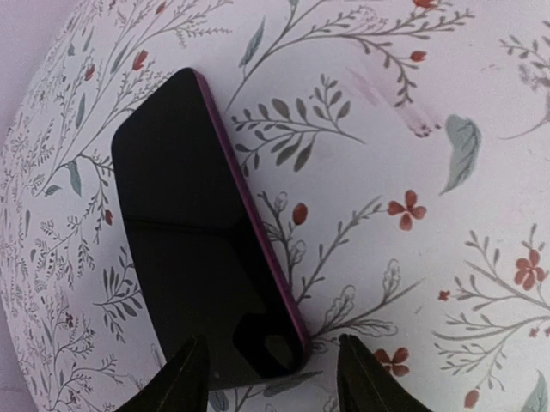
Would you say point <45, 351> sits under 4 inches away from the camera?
Nope.
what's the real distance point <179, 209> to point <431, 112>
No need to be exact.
~4 inches.
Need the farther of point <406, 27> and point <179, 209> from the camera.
Point <179, 209>.
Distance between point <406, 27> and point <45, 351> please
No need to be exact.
~15 inches.
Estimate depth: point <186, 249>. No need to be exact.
~5 inches.
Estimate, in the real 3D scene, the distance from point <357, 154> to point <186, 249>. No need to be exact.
~3 inches.
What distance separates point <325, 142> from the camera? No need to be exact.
~4 inches.
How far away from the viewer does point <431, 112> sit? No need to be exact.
~3 inches.
